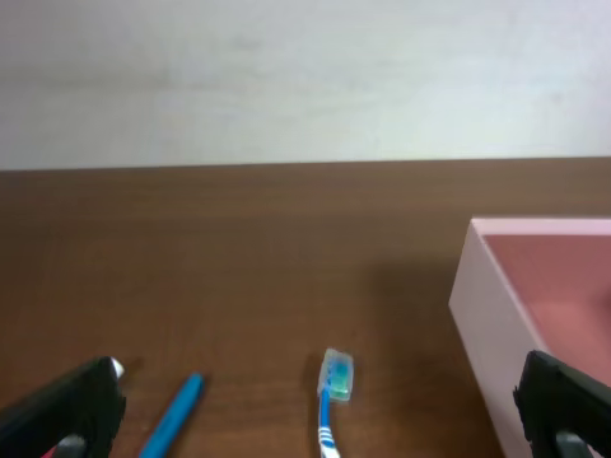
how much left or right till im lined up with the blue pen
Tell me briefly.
Roughly 9.9 centimeters left for the blue pen.
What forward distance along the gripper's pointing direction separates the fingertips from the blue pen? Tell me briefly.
10.4 centimeters along the approach axis.
